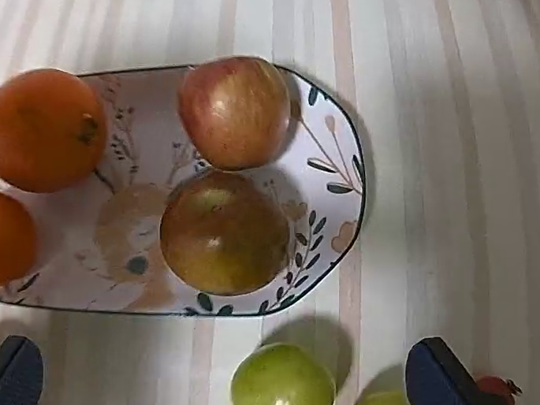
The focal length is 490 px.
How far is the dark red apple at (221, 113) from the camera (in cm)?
26.2
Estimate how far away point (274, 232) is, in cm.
23.3
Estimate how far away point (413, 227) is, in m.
0.278
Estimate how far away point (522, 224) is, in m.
0.267
